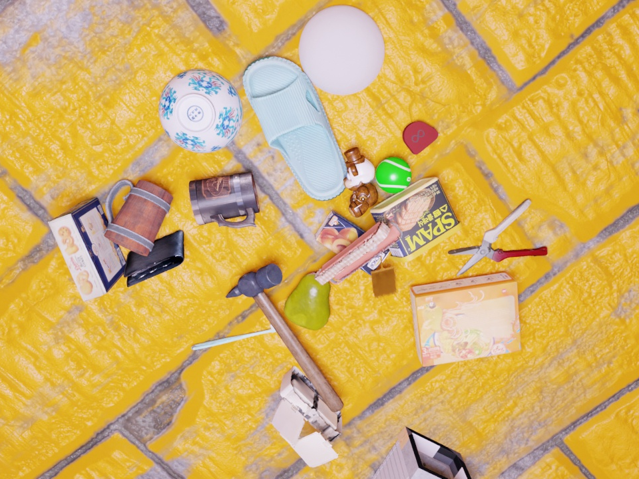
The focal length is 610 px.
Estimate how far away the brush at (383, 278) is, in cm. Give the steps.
Edge pixels: (380, 263), (380, 296)
Real size across the view: about 6.2 cm
Size in the image = 296 - 263 = 33 px
Depth = focal length * real size / size in the image = 610 * 6.2 / 33 = 114.6 cm
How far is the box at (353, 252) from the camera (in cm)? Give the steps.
Edge pixels: (320, 284), (395, 225)
Real size across the view: about 16.9 cm
Size in the image = sqrt((395 - 320)^2 + (284 - 225)^2) = 95 px
Depth = focal length * real size / size in the image = 610 * 16.9 / 95 = 108.5 cm
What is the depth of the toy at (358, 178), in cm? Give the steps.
Edge pixels: (353, 147), (361, 216)
Real size across the view: about 12.3 cm
Size in the image = sqrt((361 - 353)^2 + (216 - 147)^2) = 69 px
Depth = focal length * real size / size in the image = 610 * 12.3 / 69 = 108.7 cm
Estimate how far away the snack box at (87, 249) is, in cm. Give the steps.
Edge pixels: (72, 209), (108, 290)
Real size across the view: about 15.1 cm
Size in the image = sqrt((108 - 72)^2 + (290 - 209)^2) = 89 px
Depth = focal length * real size / size in the image = 610 * 15.1 / 89 = 103.5 cm
